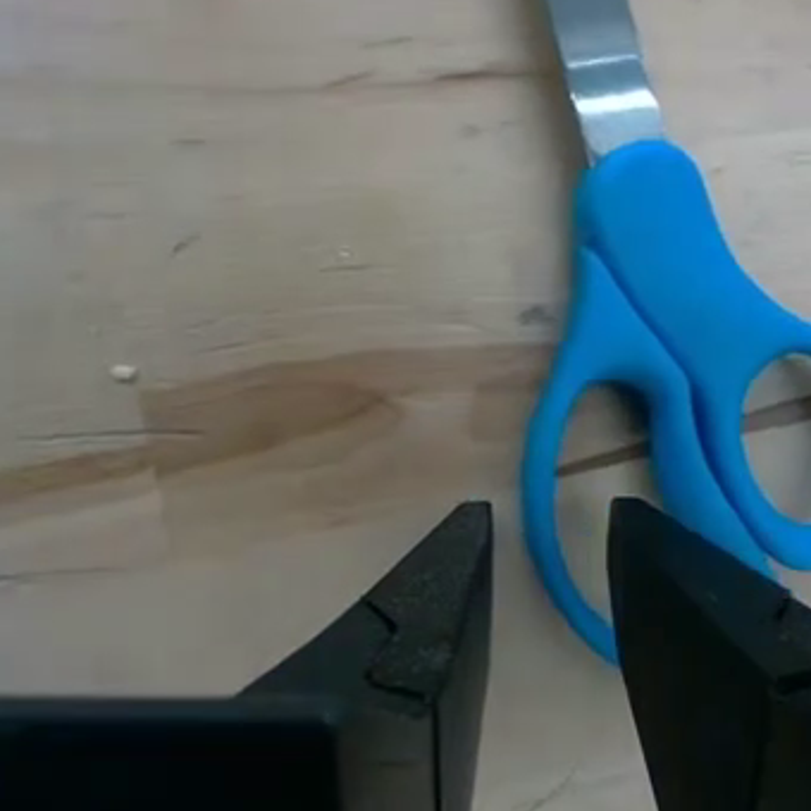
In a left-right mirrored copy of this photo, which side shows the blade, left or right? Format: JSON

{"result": "left"}

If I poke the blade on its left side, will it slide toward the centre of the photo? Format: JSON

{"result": "no"}

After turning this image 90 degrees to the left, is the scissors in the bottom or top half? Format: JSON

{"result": "top"}

